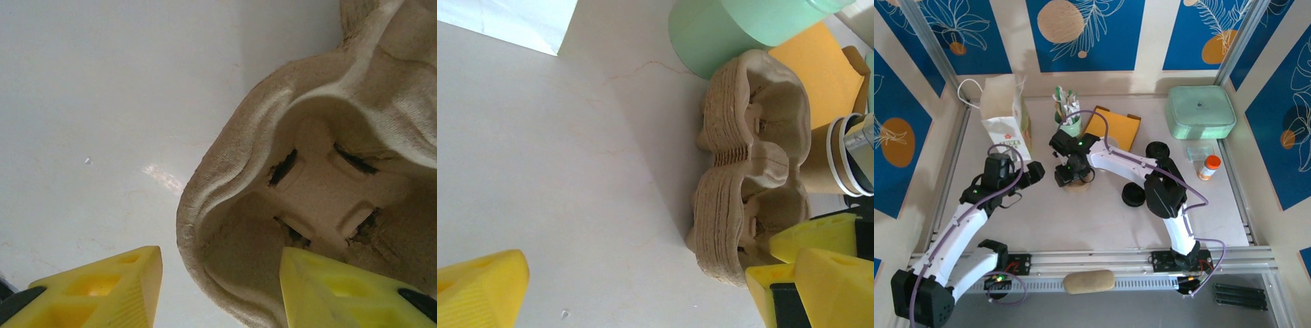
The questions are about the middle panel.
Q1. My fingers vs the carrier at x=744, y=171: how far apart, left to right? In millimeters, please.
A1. Something like 68 mm to the right.

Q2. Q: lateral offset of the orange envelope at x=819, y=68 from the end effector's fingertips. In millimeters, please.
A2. Probably 234 mm to the right.

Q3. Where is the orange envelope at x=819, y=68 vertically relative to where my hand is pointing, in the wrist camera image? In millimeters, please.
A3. Moving 29 mm up aligns it.

